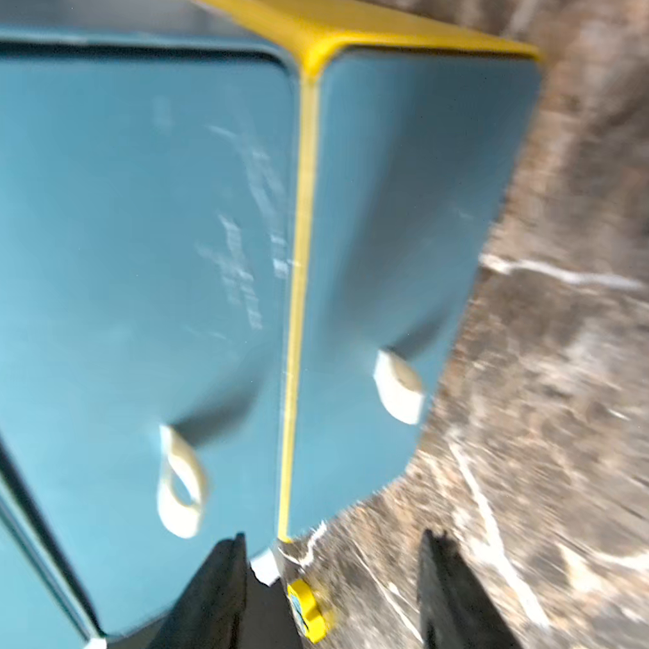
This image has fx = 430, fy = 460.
I want to know how far the yellow strip at <306, 159> is from the camera. Answer in centimetres. A rough figure will do. Leave out the unit.
9

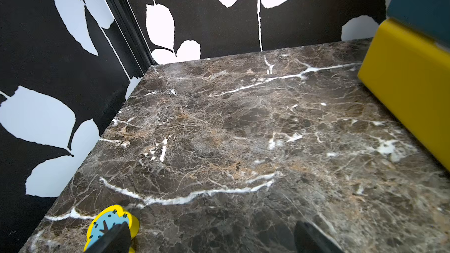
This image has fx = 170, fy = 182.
I want to know how far the yellow box at <407, 72> is from the camera. Answer in centimetres. A rough figure will do. Leave out the unit.
17

